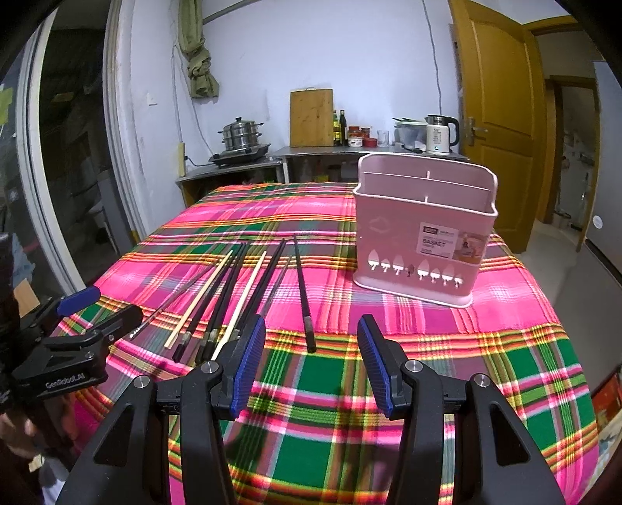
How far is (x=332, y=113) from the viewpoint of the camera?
1.41m

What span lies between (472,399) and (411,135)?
64.22 inches

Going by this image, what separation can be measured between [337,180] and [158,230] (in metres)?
1.34

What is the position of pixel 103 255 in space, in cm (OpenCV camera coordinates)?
(-229.1, -6.6, 195.0)

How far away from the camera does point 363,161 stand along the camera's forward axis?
246 millimetres

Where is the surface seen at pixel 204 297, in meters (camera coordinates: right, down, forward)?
(-0.131, 0.047, 0.281)

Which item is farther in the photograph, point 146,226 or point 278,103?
point 278,103

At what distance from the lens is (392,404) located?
61 millimetres

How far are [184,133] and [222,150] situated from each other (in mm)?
393

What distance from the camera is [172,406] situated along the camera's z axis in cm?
6.0

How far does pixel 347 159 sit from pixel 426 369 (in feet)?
5.43

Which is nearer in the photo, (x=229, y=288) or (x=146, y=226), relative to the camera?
(x=229, y=288)

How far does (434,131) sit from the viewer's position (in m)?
1.07

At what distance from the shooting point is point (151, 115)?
100.9 centimetres

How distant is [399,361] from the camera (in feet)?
0.25

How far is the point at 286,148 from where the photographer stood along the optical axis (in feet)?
5.05

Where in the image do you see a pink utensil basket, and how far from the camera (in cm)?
(424, 229), 20.5 cm

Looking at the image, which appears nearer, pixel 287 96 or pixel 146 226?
pixel 146 226

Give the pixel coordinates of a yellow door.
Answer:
(502, 117)
